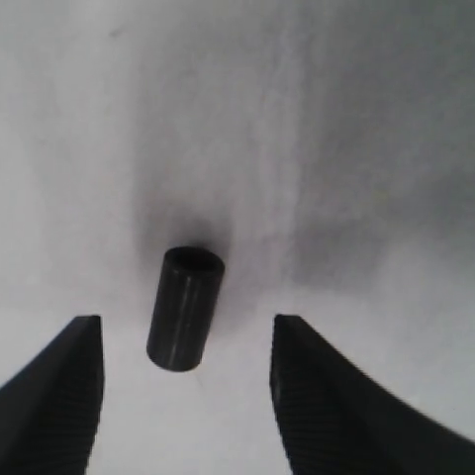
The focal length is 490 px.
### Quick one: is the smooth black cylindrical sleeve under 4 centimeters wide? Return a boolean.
True

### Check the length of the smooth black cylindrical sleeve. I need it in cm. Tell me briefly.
close to 3.7 centimeters

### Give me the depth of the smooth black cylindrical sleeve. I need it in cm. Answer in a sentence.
The camera is 13.8 centimeters from the smooth black cylindrical sleeve.

